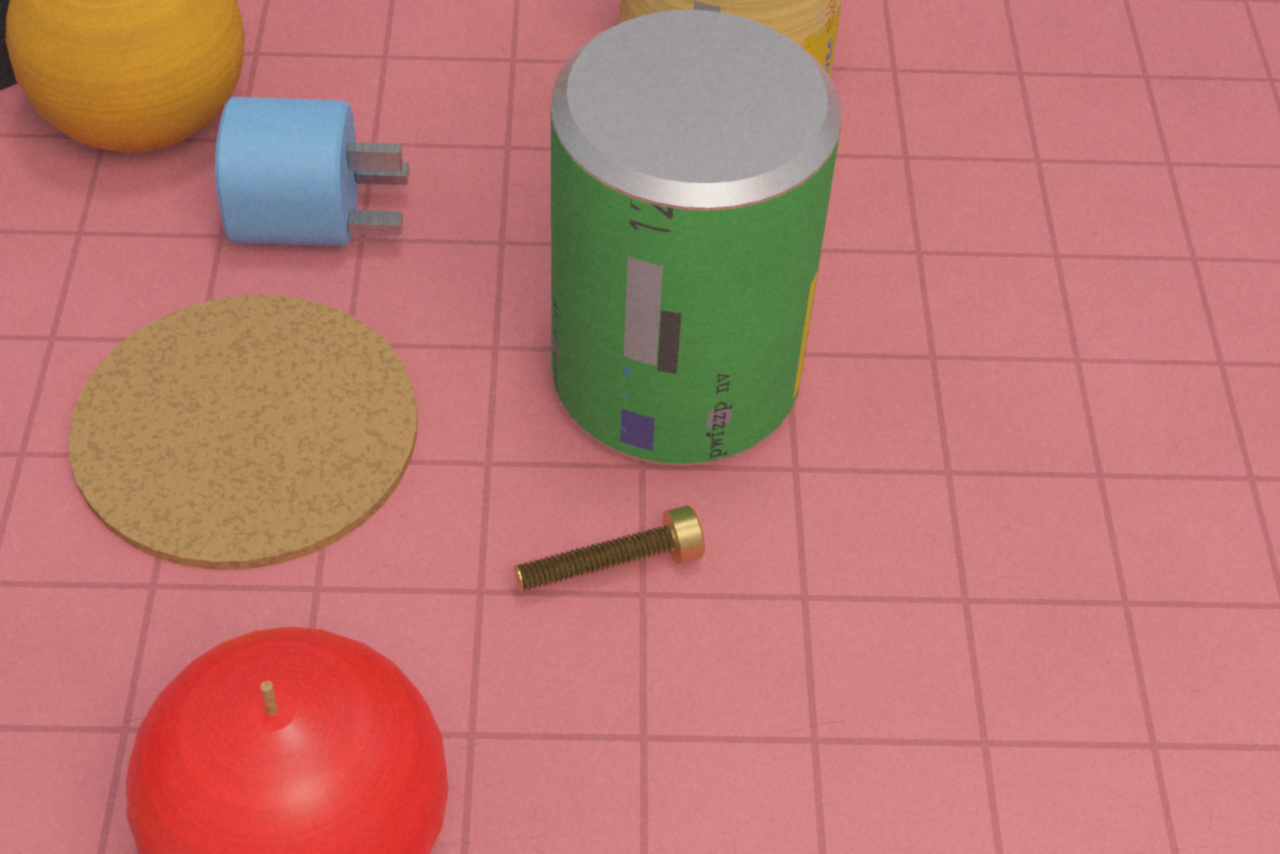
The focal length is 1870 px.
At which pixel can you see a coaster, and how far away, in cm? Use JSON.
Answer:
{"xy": [243, 432], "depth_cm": 53.3}

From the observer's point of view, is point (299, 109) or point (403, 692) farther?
point (299, 109)

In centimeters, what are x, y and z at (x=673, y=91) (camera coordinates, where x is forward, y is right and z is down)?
(47.2, 0.8, -8.5)

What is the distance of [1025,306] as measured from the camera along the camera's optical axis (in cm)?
58.0

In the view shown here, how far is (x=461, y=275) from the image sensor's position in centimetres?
58.0

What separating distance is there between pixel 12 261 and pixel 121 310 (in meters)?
0.042

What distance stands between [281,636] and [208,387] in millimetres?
140

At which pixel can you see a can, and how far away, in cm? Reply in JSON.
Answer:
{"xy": [686, 231], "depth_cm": 45.8}

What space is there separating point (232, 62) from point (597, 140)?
18.0 cm

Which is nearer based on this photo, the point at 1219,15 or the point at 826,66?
the point at 826,66

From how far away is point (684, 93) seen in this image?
471mm

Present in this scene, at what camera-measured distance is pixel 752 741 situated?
48.0cm

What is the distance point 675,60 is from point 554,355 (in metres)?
0.099

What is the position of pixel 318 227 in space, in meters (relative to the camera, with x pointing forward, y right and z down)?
(0.567, -0.098, -0.061)

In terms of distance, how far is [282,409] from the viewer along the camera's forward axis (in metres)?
0.539

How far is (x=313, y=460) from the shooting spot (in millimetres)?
527

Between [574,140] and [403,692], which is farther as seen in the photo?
[574,140]

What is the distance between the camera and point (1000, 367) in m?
0.564

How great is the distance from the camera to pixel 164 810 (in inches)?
15.82
